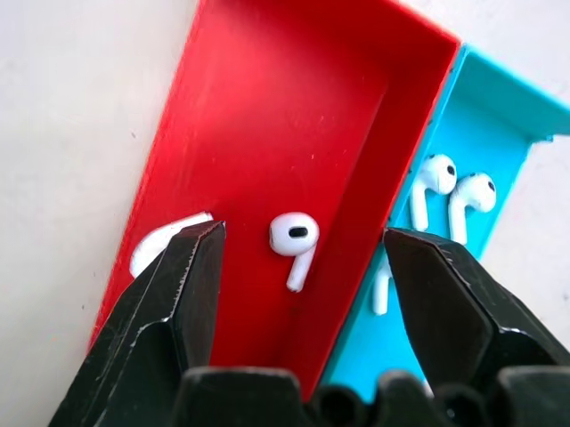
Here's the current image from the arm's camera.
### Depth reading at the spot at pixel (87, 116)?
105 millimeters.

### Could you estimate how far the spot at pixel (52, 145) is from the camera?
105 millimeters.

### Along the viewing direction, how far away is the spot at pixel (549, 64)?
140 millimeters.

### Can you tell how far the spot at pixel (476, 229) is from the camera?
146 millimeters.

### Compared with the spot at pixel (488, 76), is the spot at pixel (266, 322) farther from the camera? (yes/no)
Yes.

### How far is the spot at pixel (149, 229) from where the picture was taken?
114 millimeters.

